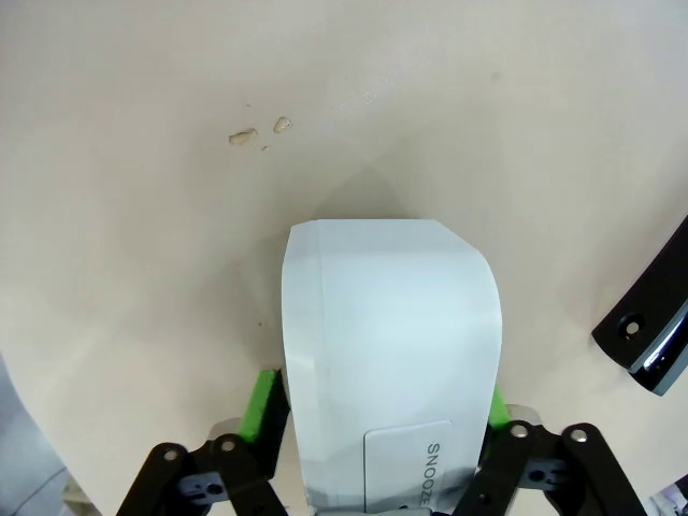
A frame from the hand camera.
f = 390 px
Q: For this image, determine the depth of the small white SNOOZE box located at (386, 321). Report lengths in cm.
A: 7.9
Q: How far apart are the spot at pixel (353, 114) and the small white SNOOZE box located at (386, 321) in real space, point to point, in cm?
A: 8.0
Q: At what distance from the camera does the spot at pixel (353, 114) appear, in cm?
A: 12.5
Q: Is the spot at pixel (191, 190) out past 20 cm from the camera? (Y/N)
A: N.
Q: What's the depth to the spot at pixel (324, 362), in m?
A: 0.078
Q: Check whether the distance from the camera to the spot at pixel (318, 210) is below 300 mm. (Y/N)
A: Y.
